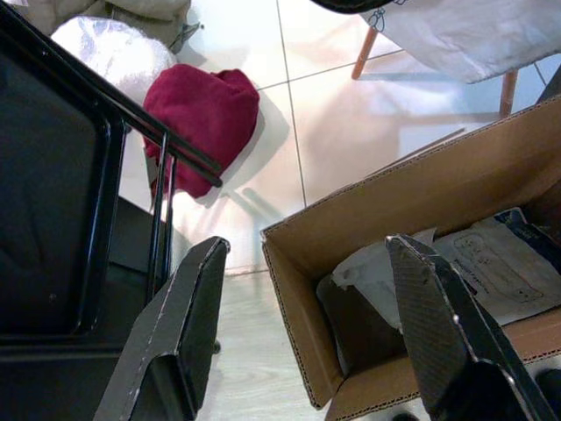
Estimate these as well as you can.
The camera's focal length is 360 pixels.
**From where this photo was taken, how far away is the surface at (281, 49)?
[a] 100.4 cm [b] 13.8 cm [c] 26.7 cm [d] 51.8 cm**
a

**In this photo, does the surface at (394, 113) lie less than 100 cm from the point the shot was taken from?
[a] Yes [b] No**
a

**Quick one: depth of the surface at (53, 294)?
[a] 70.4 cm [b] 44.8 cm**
b

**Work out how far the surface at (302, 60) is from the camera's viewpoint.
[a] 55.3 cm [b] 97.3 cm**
b

